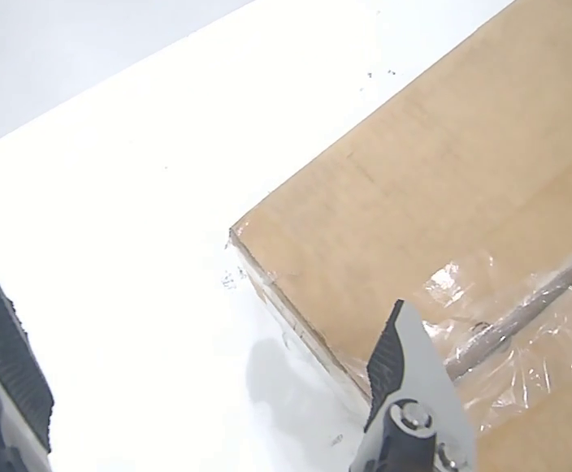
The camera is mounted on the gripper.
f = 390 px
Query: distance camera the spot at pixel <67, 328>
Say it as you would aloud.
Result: thirty-five centimetres
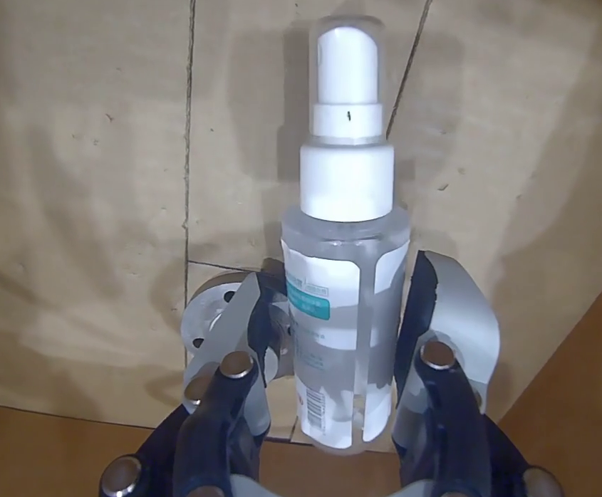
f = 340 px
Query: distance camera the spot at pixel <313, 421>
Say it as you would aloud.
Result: eleven centimetres
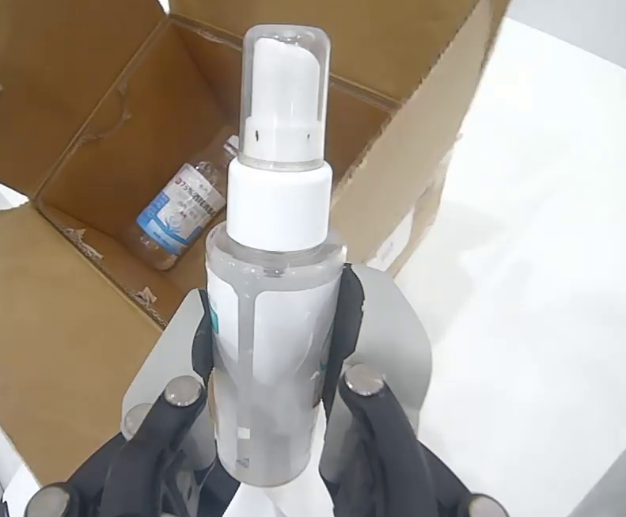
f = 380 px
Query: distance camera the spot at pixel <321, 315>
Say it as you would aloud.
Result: eleven centimetres
